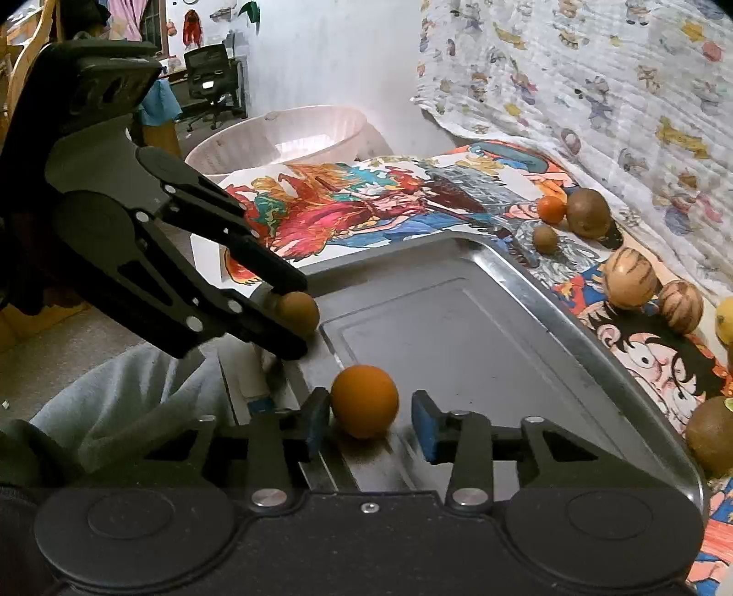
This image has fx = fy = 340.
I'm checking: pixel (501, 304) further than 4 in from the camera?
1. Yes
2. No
1
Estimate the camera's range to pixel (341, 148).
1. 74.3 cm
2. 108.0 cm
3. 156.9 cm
1
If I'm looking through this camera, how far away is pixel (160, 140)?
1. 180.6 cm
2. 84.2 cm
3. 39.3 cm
1
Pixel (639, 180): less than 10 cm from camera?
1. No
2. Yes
1
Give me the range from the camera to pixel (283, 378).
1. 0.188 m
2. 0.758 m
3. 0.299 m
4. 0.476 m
1
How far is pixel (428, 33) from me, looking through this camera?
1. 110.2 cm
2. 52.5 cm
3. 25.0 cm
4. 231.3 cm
2
